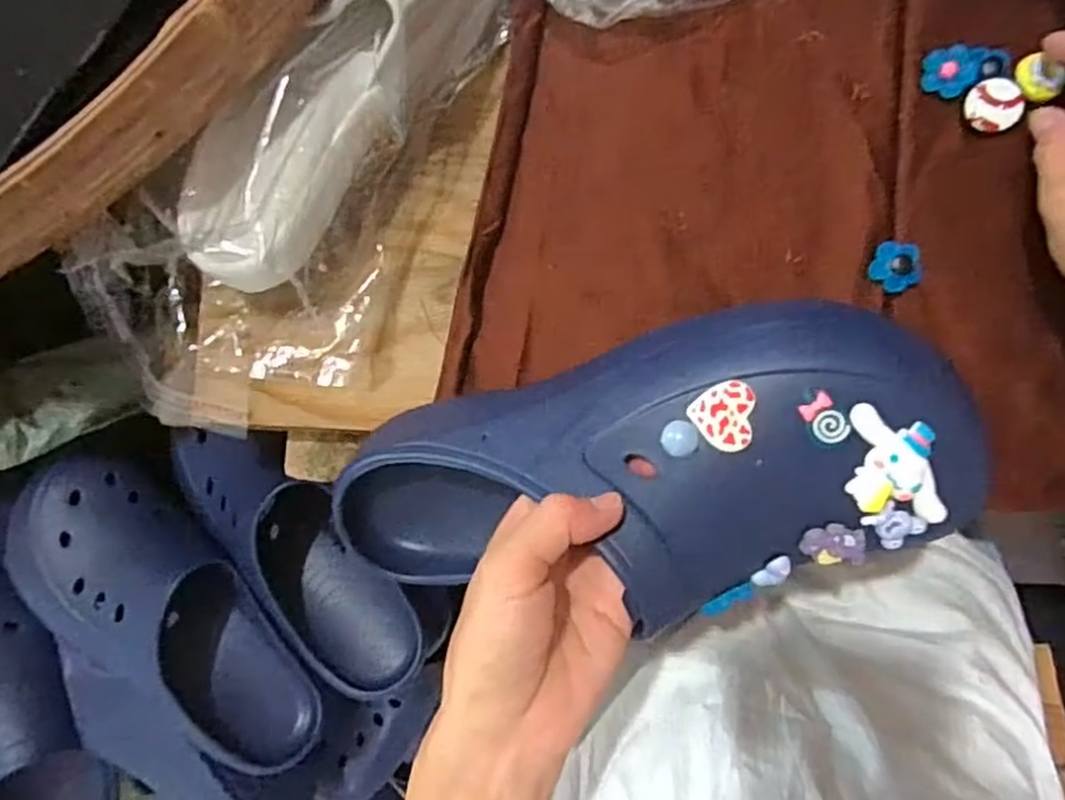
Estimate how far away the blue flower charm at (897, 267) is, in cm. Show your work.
Edges: (867, 269), (922, 268)
Actual size ≈ 2.8 cm
Size in pixels = √((922 − 867)² + (269 − 268)²) = 55 px
Focal length ≈ 730 px
Distance = focal length × actual size ÷ size in pixels = 730 × 2.8 ÷ 55 = 37.2 cm
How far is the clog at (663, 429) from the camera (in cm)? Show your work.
Edges: (375, 564), (960, 375)
Actual size ≈ 27.8 cm
Size in pixels = √((960 − 375)² + (564 − 375)²) = 615 px
Distance = focal length × actual size ÷ size in pixels = 730 × 27.8 ÷ 615 = 33.0 cm
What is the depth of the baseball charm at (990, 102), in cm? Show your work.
Edges: (962, 106), (1026, 106)
Actual size ≈ 3.2 cm
Size in pixels = 1026 − 962 = 64 px
Distance = focal length × actual size ÷ size in pixels = 730 × 3.2 ÷ 64 = 36.5 cm
